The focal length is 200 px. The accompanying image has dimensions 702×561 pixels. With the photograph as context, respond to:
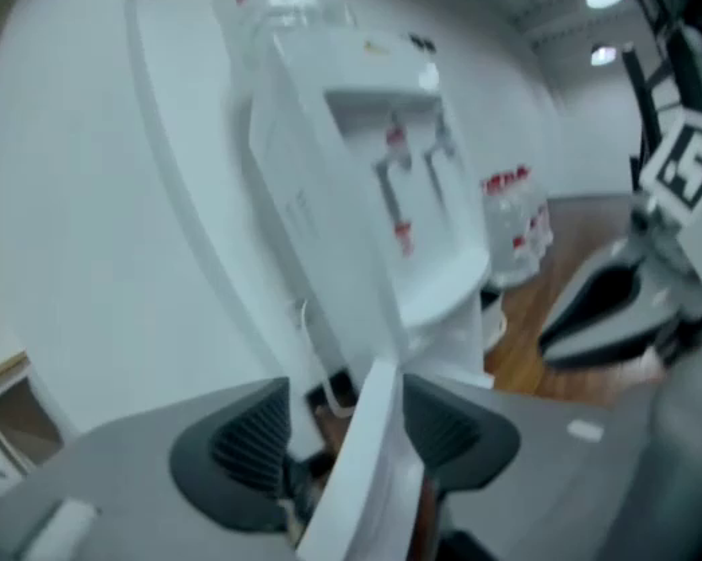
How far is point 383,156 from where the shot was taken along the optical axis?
249 millimetres

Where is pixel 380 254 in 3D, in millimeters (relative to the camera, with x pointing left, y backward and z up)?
(-34, -233, 30)

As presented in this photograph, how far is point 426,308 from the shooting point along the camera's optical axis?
27.8 cm

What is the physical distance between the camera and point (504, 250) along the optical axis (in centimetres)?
86.3

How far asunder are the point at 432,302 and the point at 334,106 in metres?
0.283

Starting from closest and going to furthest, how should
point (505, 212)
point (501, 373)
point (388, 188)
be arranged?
point (388, 188) → point (501, 373) → point (505, 212)

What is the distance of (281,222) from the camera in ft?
1.849

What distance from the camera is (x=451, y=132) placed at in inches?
11.49

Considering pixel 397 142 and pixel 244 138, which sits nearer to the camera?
pixel 397 142

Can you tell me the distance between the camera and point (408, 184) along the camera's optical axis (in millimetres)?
282

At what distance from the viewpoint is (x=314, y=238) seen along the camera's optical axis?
0.316 meters

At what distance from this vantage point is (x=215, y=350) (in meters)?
0.312

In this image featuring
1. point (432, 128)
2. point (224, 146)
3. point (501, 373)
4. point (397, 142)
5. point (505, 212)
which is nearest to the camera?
point (397, 142)

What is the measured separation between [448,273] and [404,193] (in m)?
0.157

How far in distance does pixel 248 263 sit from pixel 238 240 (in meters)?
0.073

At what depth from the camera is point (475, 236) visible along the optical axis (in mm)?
357

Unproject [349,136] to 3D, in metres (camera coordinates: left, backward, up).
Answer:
(-0.001, -0.219, 0.179)

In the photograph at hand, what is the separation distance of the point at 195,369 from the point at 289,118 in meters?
0.435

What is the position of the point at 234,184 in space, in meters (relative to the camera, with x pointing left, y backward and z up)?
(0.328, -0.485, 0.276)

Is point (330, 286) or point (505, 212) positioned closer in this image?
point (330, 286)

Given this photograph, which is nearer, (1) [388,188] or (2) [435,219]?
(1) [388,188]

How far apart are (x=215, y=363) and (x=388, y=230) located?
379 millimetres

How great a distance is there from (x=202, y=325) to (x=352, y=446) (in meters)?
0.307
